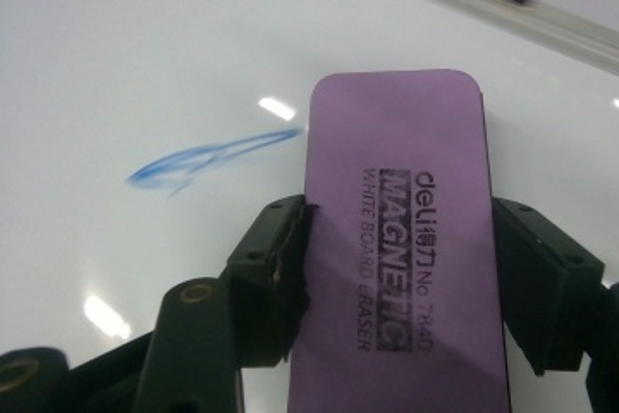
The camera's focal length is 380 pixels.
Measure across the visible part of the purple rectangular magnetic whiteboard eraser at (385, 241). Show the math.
True span ≈ 4.1 cm
Opposite edges: (310, 241), (492, 241)
Span in the image = 492 - 310 = 182 px
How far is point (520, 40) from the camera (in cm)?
14.5
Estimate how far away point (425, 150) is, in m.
0.09
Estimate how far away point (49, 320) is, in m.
0.12
